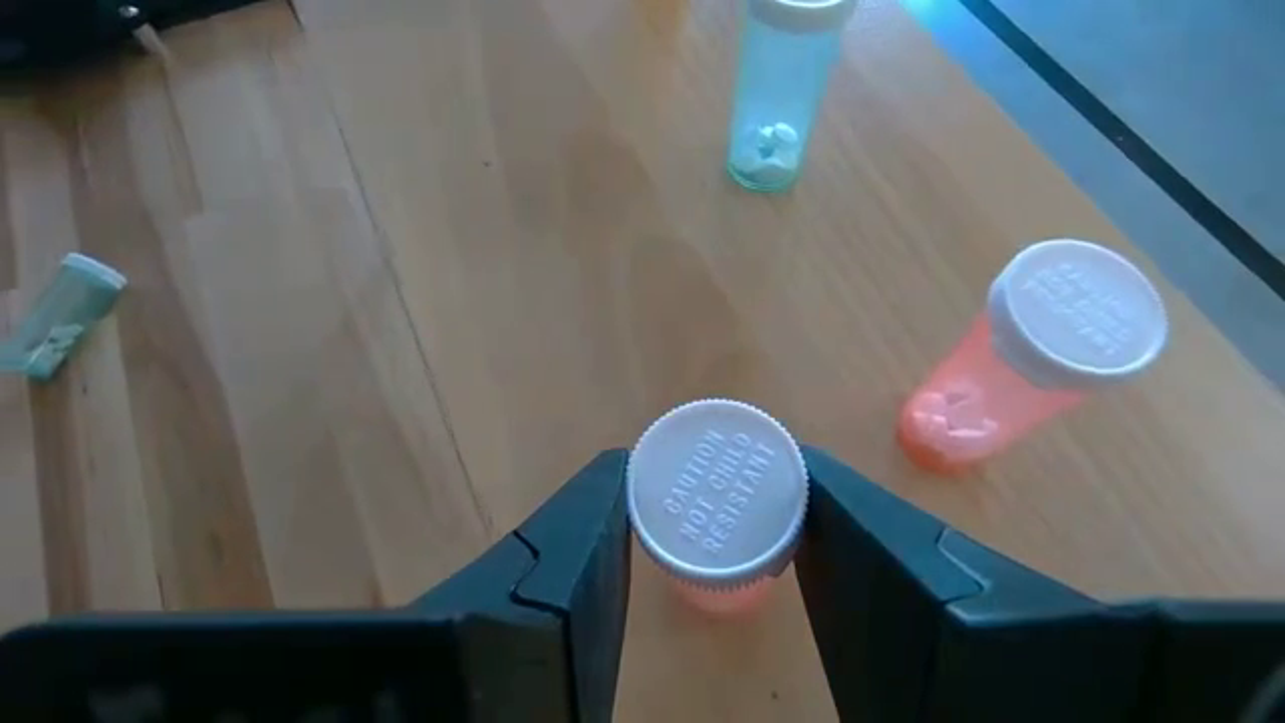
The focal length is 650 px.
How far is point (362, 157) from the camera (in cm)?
20.0
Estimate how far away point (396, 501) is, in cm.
30.3
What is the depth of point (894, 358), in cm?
17.2
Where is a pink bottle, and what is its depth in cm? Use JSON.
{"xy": [1069, 332], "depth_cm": 10.6}
